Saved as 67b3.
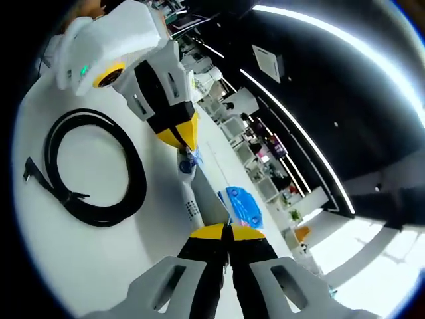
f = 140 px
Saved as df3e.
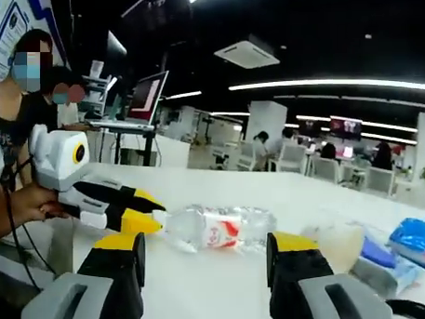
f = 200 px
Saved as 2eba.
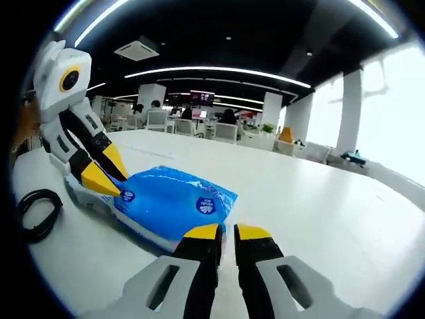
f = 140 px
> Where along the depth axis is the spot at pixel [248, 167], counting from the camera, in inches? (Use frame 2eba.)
~19.2 in
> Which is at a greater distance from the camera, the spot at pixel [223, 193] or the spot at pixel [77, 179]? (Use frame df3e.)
the spot at pixel [223, 193]
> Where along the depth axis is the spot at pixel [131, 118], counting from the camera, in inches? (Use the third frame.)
~116.5 in
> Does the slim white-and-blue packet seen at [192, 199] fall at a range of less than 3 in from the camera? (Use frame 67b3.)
no
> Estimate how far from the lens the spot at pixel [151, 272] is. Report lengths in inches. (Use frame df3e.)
~7.6 in
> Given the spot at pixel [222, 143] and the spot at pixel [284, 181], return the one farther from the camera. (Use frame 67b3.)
the spot at pixel [284, 181]
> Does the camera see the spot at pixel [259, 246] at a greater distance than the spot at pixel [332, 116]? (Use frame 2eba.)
no
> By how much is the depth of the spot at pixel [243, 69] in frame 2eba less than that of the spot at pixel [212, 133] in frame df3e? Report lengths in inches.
60.8 in
